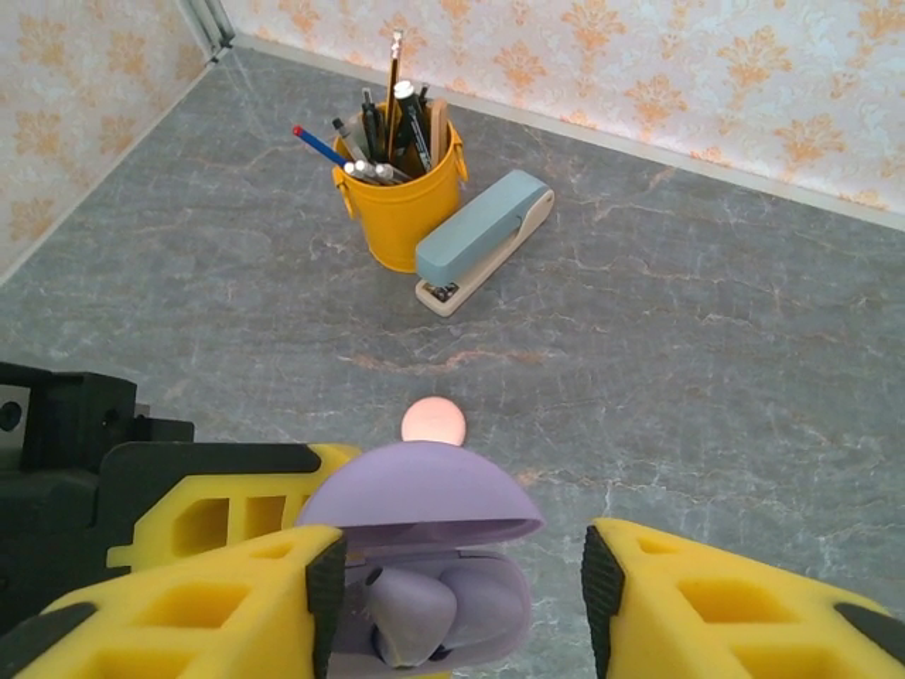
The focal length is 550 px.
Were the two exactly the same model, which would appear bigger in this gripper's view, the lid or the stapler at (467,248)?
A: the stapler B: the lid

B

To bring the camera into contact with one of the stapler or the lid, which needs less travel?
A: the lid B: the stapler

A

